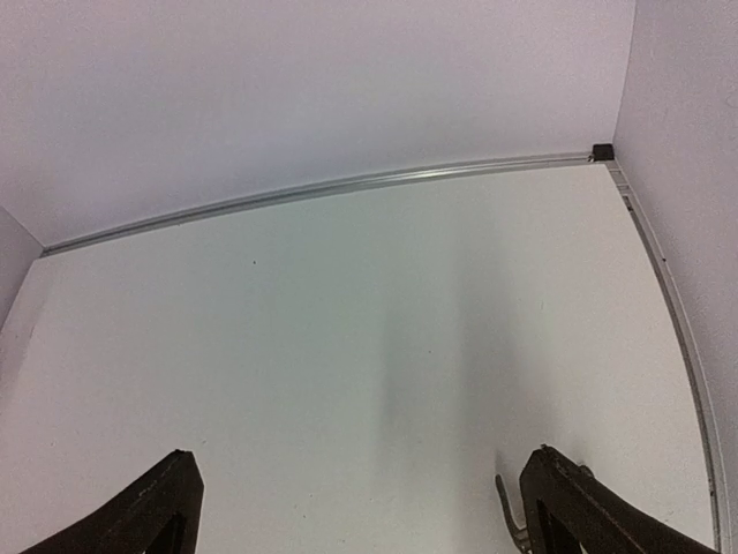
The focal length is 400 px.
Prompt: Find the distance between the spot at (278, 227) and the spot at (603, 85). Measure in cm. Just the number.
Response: 46.7

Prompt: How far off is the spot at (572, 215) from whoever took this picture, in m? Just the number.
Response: 0.413

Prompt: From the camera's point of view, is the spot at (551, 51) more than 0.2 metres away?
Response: yep

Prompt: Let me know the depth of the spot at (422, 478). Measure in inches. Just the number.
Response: 11.9

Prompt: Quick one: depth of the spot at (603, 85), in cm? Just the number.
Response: 39.7

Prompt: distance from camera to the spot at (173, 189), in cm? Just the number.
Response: 59.5

